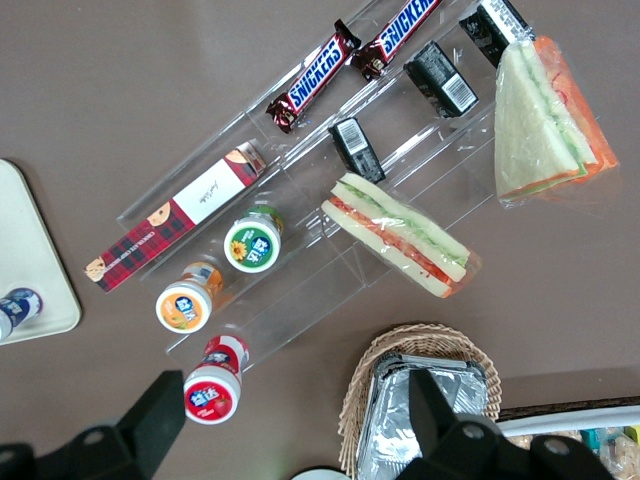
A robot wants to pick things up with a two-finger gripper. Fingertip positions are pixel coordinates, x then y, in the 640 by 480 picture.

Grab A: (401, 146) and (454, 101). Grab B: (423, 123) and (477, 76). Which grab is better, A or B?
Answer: B

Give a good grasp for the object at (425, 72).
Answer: [[403, 103], [467, 58]]

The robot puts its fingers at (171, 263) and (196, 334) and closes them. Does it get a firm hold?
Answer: Yes

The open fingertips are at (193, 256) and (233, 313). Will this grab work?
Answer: No

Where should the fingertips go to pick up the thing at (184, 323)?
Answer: [[161, 279], [219, 318]]

